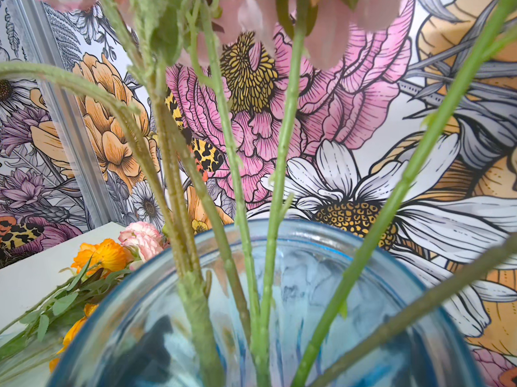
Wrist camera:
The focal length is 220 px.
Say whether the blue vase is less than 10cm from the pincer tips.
yes

